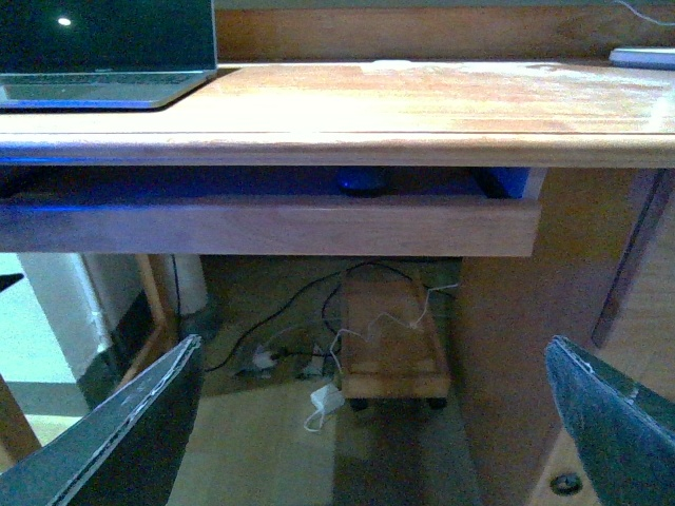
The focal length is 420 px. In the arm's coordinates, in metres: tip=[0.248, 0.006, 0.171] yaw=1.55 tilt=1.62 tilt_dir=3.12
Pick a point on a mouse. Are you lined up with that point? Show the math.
Mouse: at (361, 179)
Spot straight below the gripper: (370, 429)
Error right in the image ≈ 0.010 m (measured in the arm's xy plane; from this camera angle, the point appears left of the landing spot)
Error up in the image ≈ 0.276 m
Image right, in the arm's axes = (cos(yaw), sin(yaw)) = (cos(1.55), sin(1.55)) = (0.021, 1.000)
Image up, in the arm's axes = (-sin(yaw), cos(yaw)) = (-1.000, 0.021)
Move = error right × image right + error up × image up = 0.010 × (0.021, 1.000) + 0.276 × (-1.000, 0.021) = (-0.276, 0.016) m
Target = tip + move = (0.248, 0.006) + (-0.276, 0.016) = (-0.028, 0.022) m
Length of the move = √((-0.276)² + 0.016²) = 0.276 m
Lined up (within 0.02 m)? 0.276 ≥ 0.02, so no
